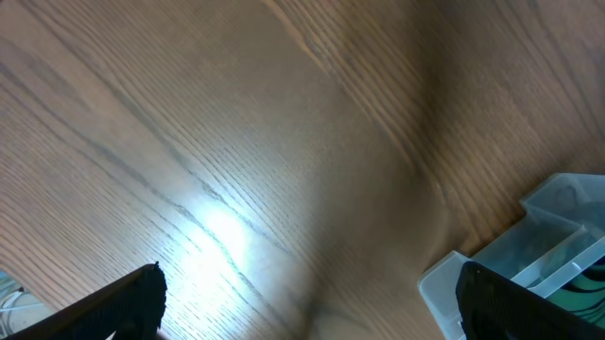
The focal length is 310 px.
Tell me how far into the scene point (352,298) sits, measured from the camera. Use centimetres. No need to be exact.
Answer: 40
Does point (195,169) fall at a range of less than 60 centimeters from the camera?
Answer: yes
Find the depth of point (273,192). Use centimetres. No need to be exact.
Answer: 37
